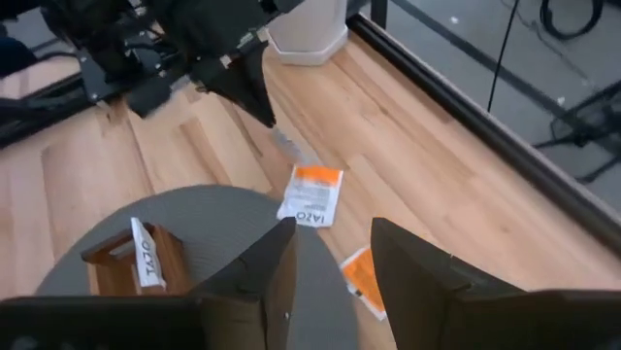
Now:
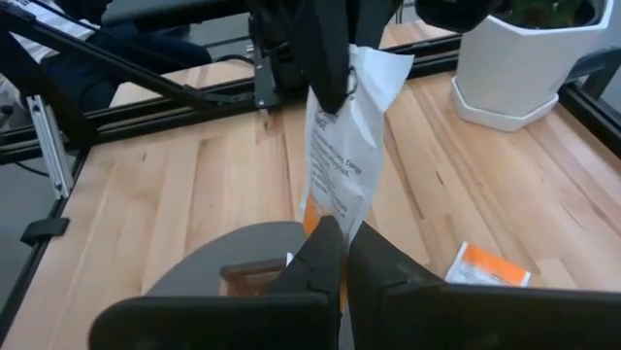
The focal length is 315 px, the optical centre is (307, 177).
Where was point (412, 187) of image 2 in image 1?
[250, 133]
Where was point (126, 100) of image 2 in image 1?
out of view
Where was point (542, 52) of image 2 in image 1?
out of view
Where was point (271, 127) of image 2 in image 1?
[114, 117]
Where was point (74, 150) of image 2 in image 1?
out of view
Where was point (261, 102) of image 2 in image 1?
[94, 95]
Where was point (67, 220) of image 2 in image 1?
out of view
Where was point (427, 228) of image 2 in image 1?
[266, 163]
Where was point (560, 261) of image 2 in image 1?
[362, 155]
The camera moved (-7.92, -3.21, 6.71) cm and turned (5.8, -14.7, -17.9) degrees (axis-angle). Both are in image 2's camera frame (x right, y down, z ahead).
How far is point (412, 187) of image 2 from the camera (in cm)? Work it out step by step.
Match in image 1: (250, 133)
Lens distortion: small
Without the rotation = (250, 133) rotated by (-5.8, 14.7, 17.9) degrees = (341, 162)
Shift in x = 341 − 412 = -71 px
Pixels from centre = 341 − 307 = 34 px
Depth = (focal length × move right − pixels from centre × move ahead) / shift = (315 × (-7.92) − 34 × 6.71) / (-71) = (-2494.8 − 228.14) / (-71) = -2722.94 / (-71) = 38.4 cm
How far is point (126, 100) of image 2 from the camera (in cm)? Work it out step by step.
Match in image 1: out of view, so can't triangulate
Depth ≈ 59.7 cm
